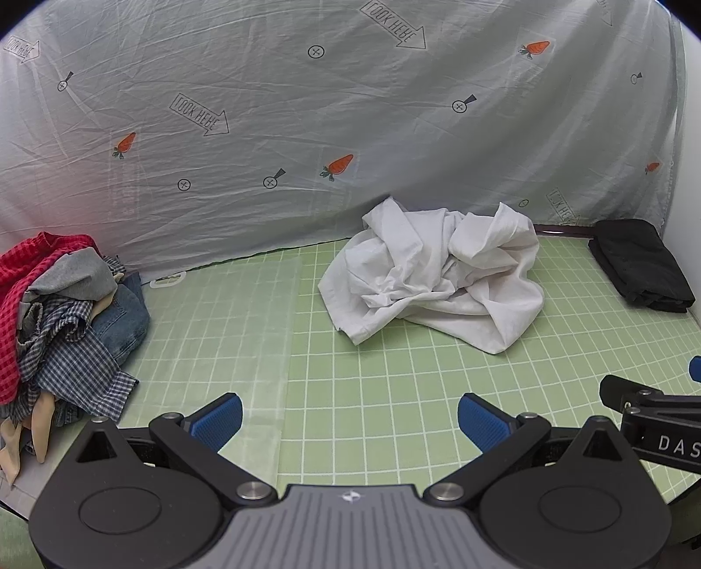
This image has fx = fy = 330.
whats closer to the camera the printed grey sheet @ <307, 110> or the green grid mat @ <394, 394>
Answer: The green grid mat
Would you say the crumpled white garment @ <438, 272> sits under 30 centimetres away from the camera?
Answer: No
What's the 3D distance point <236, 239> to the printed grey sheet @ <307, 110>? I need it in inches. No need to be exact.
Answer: 13 inches
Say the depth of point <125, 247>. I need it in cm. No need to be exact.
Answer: 63 centimetres
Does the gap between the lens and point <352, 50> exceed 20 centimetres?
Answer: Yes
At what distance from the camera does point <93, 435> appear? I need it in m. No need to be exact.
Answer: 0.07 metres
